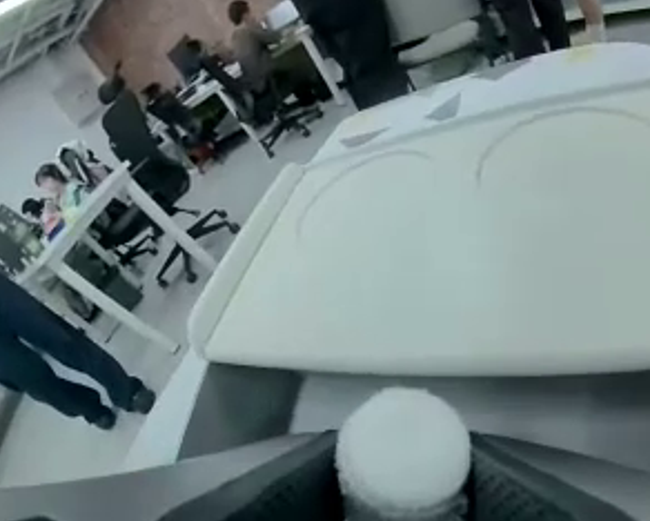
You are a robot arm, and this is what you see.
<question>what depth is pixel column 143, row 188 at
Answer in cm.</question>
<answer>I'd estimate 194.5 centimeters.</answer>
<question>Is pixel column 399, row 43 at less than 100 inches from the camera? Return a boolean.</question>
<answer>True</answer>
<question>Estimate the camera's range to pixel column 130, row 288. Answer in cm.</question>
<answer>About 245.4 centimeters from the camera.</answer>
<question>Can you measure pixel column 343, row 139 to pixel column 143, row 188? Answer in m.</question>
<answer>That's roughly 1.883 meters.</answer>
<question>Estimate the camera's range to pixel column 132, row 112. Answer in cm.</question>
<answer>186.2 centimeters.</answer>
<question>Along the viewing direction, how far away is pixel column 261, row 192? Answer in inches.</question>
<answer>It's roughly 100.4 inches from the lens.</answer>
